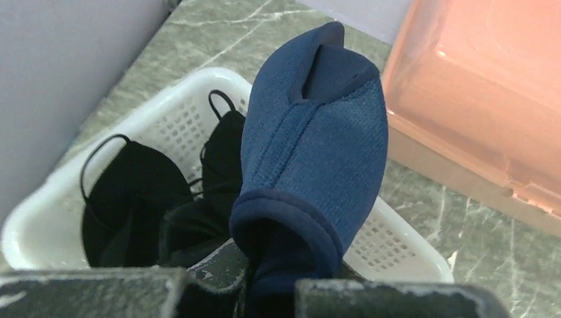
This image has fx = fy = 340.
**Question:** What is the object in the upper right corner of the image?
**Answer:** A translucent orange plastic container

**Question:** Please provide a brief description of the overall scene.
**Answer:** A gripper holds a dark blue fabric item above a white perforated plastic basket containing black fabric items with thin loops. The basket rests on a grey-green surface with a marble-like pattern. A translucent orange plastic container is located to the right.

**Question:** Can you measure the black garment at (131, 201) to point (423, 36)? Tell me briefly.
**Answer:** 0.323 m or so.

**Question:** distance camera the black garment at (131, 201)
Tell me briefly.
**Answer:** I'd estimate 0.339 m.

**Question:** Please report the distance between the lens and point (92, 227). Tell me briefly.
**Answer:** Somewhere near 0.323 m.

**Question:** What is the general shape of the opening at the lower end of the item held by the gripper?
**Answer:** Rounded, like an arch

